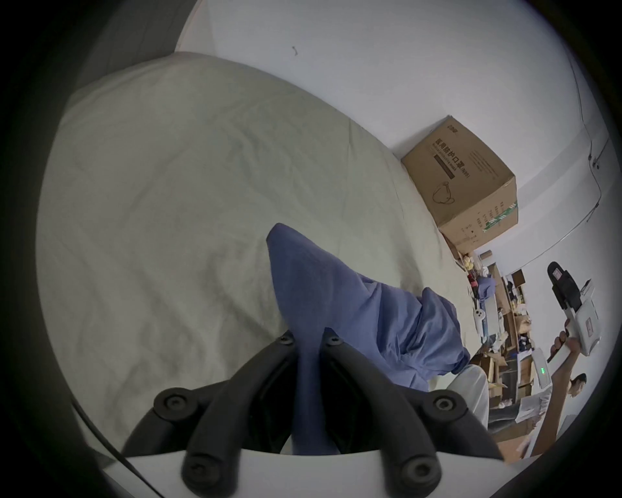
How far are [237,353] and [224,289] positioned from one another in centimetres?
5.8

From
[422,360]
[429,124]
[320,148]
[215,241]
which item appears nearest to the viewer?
[215,241]

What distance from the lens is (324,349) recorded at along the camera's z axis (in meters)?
0.080

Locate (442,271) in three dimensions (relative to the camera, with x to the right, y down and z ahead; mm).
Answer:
(443, 74, 519)

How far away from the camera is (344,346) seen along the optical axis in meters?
0.082

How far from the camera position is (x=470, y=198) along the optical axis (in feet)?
2.072

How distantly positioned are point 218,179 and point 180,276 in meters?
0.128

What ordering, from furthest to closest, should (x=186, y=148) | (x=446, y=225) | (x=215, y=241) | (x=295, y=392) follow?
1. (x=446, y=225)
2. (x=186, y=148)
3. (x=215, y=241)
4. (x=295, y=392)

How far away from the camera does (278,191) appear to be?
246 mm

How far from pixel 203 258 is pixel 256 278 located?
0.178 feet

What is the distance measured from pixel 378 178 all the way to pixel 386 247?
0.283 m

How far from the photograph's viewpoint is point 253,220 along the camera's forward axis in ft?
0.663

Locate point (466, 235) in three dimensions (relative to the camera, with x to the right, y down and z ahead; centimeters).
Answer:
(87.7, -8.2, 79.6)

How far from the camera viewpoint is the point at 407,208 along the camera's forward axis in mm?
553

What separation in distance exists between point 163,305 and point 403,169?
1151 mm

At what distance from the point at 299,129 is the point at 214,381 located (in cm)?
48.5

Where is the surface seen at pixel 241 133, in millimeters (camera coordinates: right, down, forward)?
(-121, -200, 261)

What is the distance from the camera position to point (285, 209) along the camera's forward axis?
0.779 ft

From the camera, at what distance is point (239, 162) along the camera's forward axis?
22.8 centimetres

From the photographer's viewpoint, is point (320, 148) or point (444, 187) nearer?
point (320, 148)

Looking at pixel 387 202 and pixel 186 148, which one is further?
pixel 387 202

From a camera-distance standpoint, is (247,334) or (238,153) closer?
(247,334)

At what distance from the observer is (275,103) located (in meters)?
0.402
